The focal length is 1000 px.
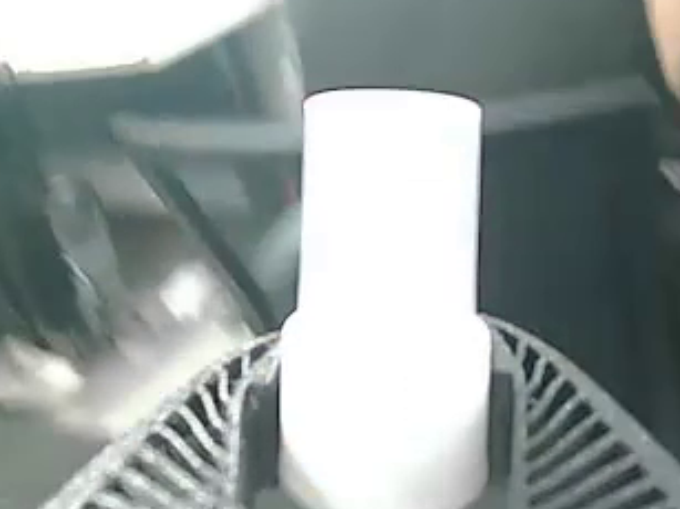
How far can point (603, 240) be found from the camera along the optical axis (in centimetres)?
77.0

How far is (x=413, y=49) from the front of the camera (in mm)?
813

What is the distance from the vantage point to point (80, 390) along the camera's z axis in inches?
87.57

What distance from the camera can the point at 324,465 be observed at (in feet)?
0.408

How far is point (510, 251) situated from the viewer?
30.74 inches

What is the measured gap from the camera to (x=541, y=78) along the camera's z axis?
0.776 meters

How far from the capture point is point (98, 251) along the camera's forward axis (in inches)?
98.54

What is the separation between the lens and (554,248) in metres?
0.773

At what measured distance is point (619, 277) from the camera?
2.572ft
